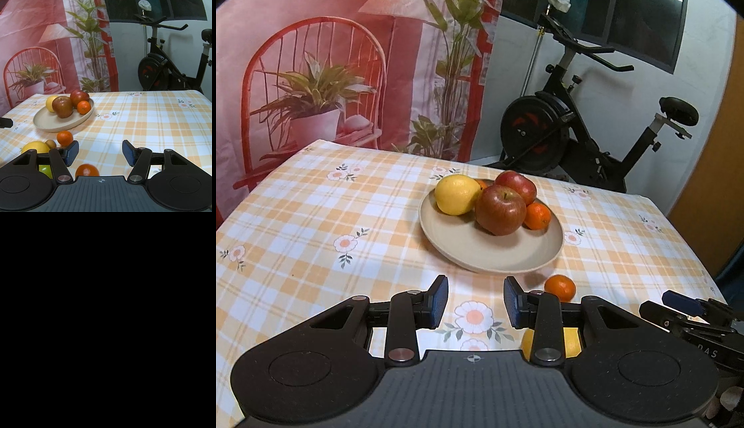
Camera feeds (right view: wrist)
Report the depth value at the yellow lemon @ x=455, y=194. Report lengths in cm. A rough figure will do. 32
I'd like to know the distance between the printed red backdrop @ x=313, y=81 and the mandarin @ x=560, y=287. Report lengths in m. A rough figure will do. 0.64
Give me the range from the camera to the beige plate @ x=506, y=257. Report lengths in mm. 305
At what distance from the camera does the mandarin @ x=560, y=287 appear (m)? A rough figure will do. 0.25
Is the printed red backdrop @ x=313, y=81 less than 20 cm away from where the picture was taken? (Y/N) N
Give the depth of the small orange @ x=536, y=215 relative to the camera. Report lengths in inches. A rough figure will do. 13
